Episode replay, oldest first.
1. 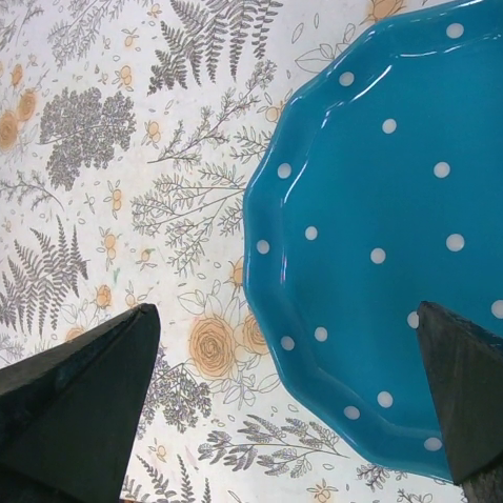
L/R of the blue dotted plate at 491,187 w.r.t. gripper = right
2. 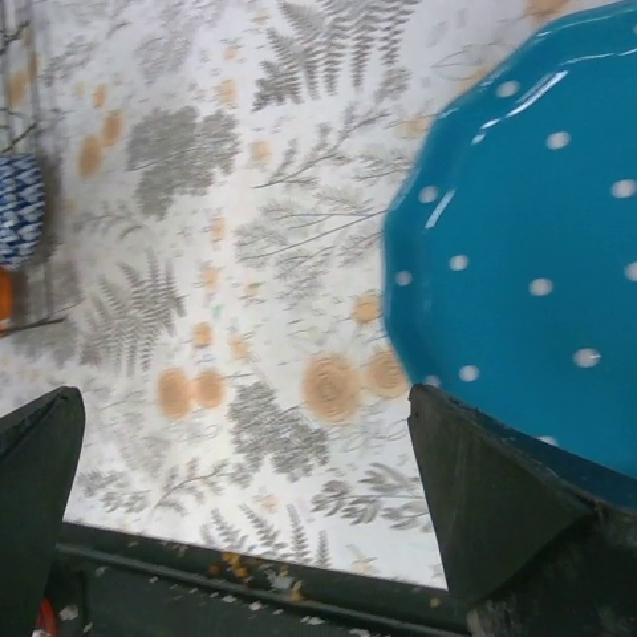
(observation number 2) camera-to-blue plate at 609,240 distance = 0.22 metres
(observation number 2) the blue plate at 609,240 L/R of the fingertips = right
